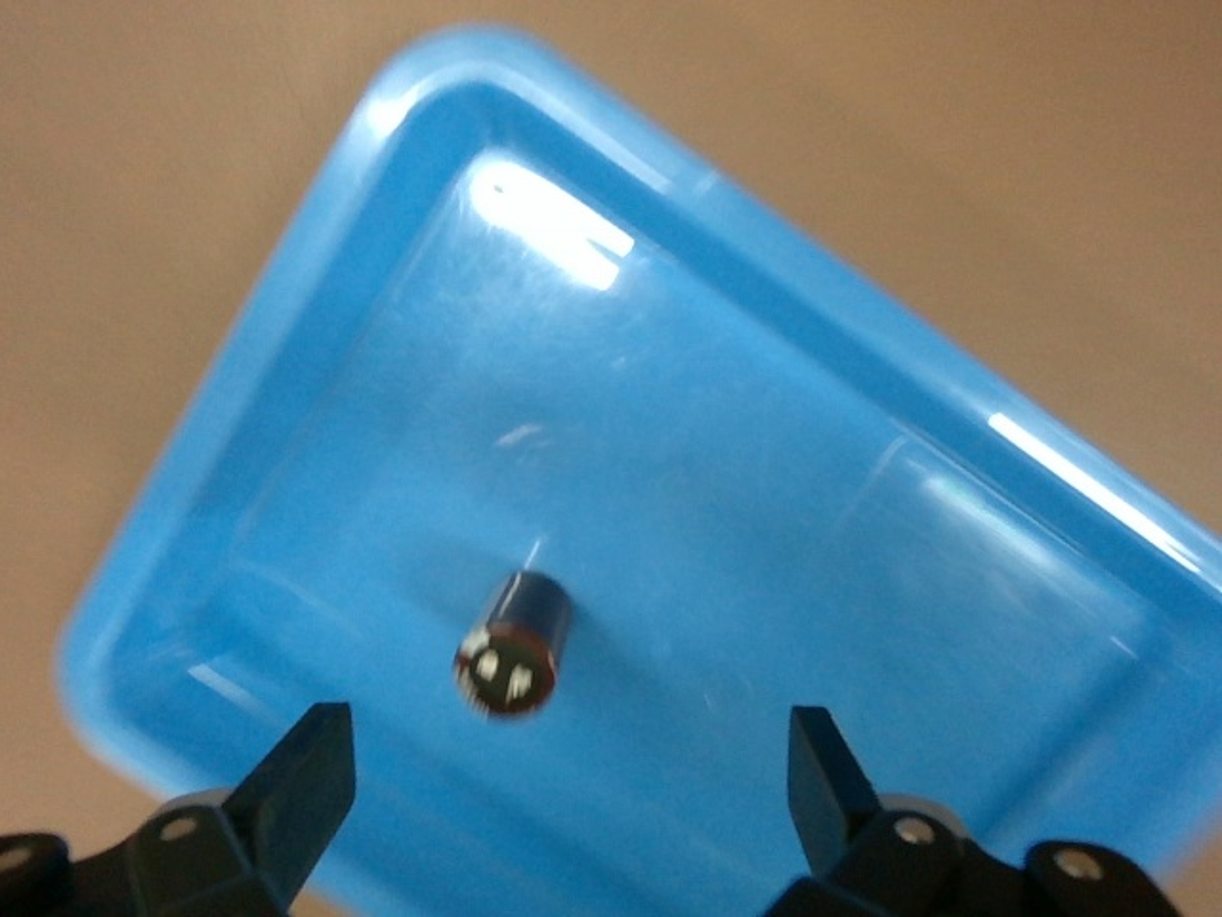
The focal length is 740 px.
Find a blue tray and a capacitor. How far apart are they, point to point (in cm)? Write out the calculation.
Blue tray: at (764, 480), depth ~ 24.4 cm
Capacitor: at (516, 640), depth ~ 21.1 cm
Offset across the image ~ 8.9 cm
Depth offset = 24.4 - 21.1 = 3.3 cm
Straight-line distance = sqrt(offset across the image**2 + depth offset**2) = sqrt(8.9**2 + 3.3**2) = 9.5 cm
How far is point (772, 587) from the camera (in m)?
0.251
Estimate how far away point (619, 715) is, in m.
0.263
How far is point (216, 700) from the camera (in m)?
0.262
